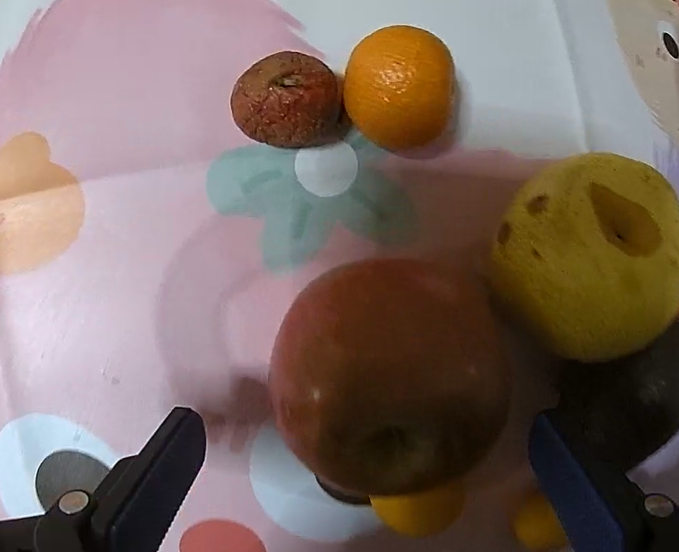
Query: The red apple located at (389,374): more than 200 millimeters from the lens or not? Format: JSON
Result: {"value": false}
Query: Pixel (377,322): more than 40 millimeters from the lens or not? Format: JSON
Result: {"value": true}
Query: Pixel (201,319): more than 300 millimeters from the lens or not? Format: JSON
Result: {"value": false}
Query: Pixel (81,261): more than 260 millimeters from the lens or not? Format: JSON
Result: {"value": false}
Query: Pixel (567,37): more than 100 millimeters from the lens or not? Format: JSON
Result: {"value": true}
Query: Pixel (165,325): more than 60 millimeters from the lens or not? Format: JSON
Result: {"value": true}
